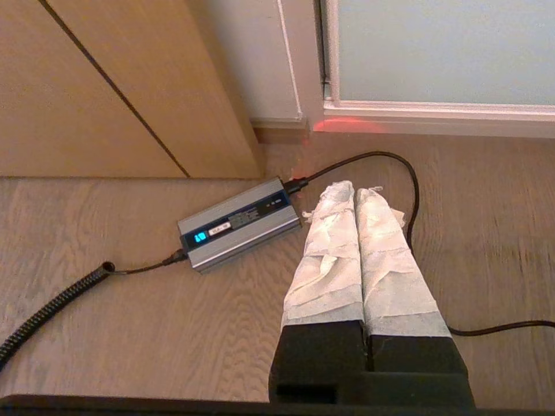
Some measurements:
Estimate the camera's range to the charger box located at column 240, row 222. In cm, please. About 76.0 centimetres.
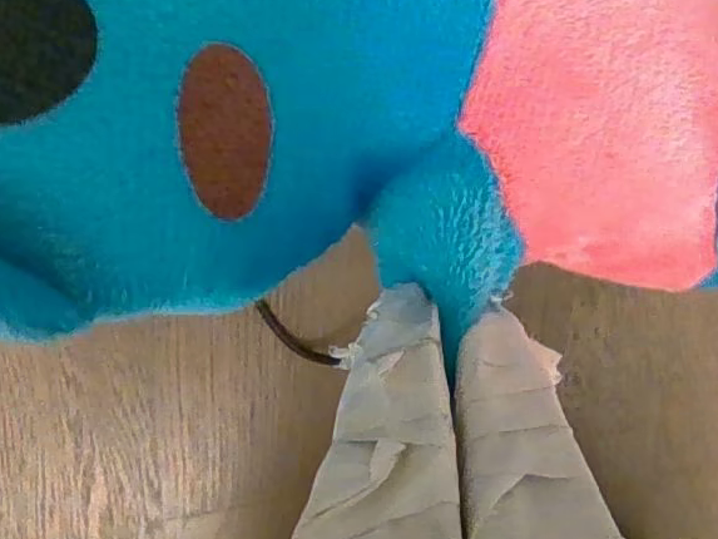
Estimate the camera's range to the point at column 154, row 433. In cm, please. About 70.1 centimetres.
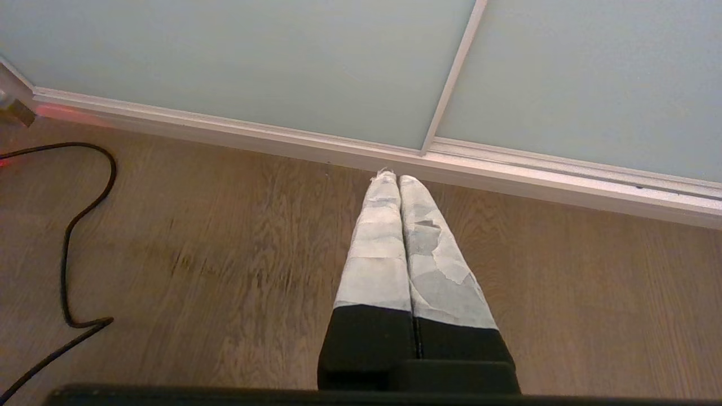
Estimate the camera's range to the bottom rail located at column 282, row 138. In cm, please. About 79.7 centimetres.
